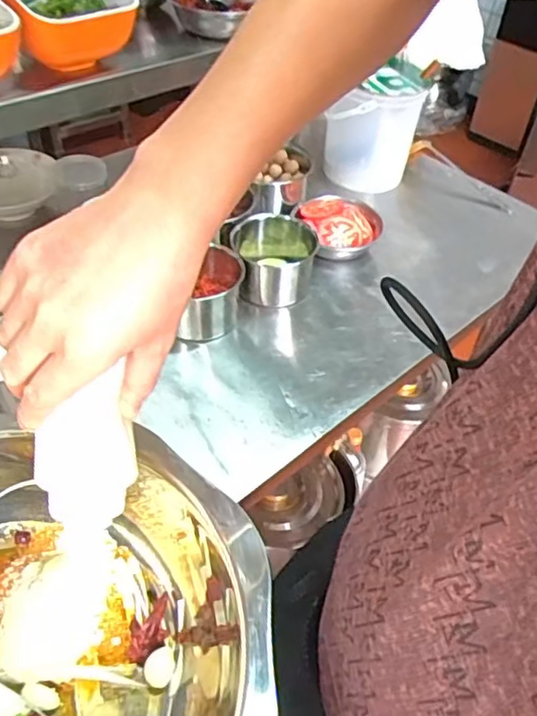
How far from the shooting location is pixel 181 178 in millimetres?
334

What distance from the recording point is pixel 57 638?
1.478ft

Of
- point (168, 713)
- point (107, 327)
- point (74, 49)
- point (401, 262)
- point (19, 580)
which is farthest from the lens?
point (401, 262)

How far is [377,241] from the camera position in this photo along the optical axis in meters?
1.100

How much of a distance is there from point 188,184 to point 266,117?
5.9 cm

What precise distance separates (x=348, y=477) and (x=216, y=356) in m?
0.383

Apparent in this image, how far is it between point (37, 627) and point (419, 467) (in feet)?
1.009

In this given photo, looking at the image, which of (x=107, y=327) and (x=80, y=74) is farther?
(x=80, y=74)

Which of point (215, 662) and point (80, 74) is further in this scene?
point (80, 74)

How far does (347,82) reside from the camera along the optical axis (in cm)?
38.9

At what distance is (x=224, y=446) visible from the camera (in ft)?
2.569

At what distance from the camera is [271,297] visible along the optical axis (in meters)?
0.966

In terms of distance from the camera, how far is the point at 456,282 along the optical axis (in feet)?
3.407

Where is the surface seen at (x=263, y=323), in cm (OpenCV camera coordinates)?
(-0.7, -5.3, 95.8)

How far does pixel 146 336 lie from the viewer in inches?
14.08

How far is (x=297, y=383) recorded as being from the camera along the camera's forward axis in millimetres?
866

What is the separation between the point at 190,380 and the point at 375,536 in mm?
519

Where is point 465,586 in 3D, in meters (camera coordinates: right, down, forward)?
(0.091, 0.106, 0.282)

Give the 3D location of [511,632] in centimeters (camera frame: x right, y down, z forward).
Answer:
(10.7, 12.0, 26.8)

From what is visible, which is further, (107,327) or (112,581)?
(112,581)

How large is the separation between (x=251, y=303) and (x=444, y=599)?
72.3cm

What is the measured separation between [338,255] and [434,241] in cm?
20.8

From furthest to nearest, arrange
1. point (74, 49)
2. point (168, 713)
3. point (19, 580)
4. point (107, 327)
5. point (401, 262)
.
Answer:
1. point (401, 262)
2. point (74, 49)
3. point (19, 580)
4. point (168, 713)
5. point (107, 327)
